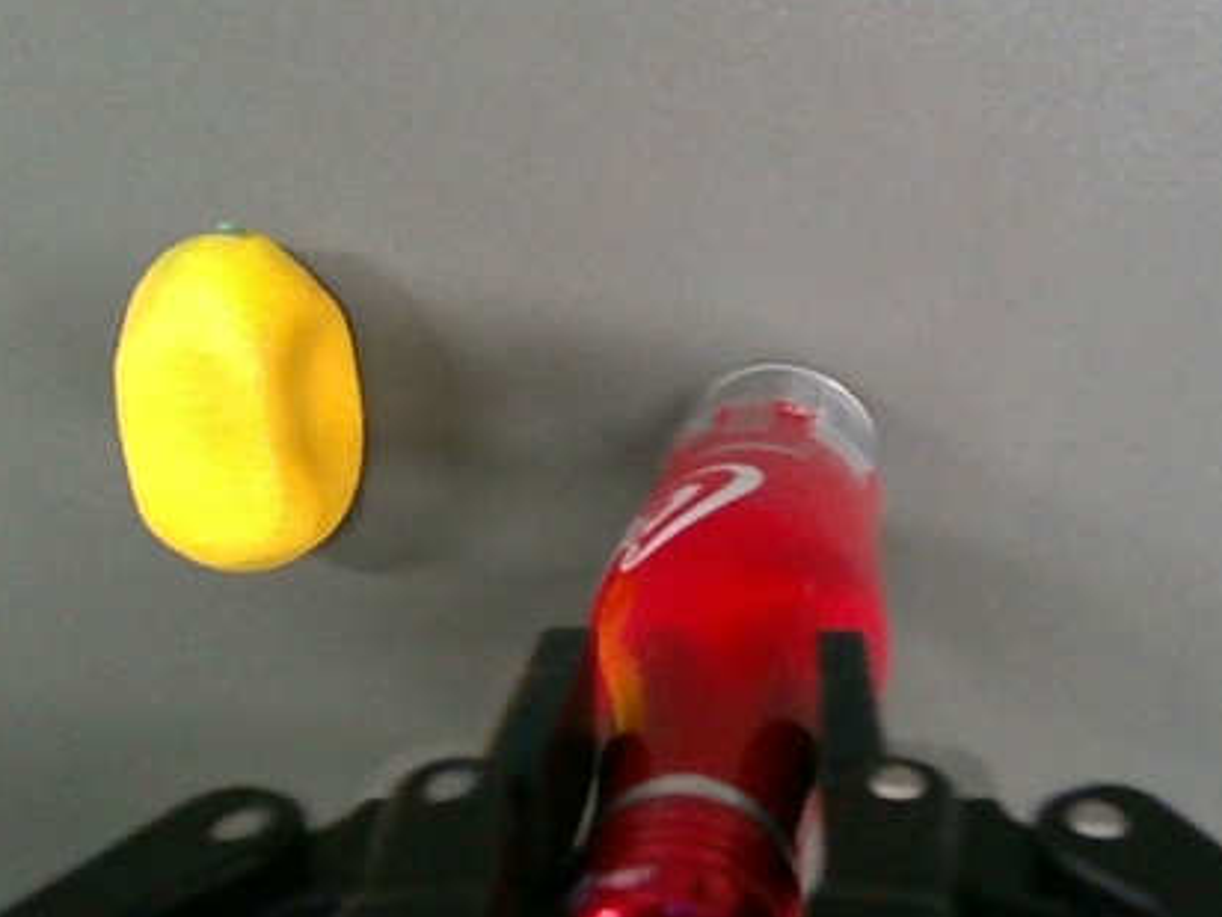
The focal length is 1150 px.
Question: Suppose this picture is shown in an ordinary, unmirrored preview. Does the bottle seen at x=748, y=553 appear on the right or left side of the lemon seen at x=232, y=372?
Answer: Right

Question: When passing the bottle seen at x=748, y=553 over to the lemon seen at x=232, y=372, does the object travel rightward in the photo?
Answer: No

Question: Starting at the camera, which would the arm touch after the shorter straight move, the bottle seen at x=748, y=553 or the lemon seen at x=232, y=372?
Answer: The bottle

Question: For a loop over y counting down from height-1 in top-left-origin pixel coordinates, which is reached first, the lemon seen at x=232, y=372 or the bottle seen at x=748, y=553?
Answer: The bottle

